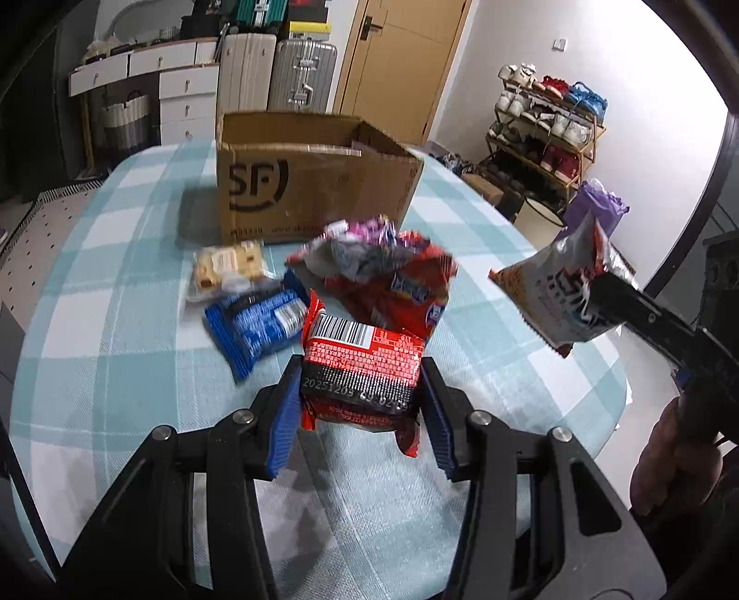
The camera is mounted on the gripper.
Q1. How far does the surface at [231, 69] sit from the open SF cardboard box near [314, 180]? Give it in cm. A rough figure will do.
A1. around 179 cm

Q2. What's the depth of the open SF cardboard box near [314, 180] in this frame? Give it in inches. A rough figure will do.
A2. around 10 in

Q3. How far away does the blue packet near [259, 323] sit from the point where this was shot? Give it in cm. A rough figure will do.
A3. around 19 cm

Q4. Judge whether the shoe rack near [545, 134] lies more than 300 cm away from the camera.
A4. nope

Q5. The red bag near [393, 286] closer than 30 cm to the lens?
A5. yep

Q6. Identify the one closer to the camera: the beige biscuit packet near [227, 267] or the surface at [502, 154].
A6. the beige biscuit packet near [227, 267]

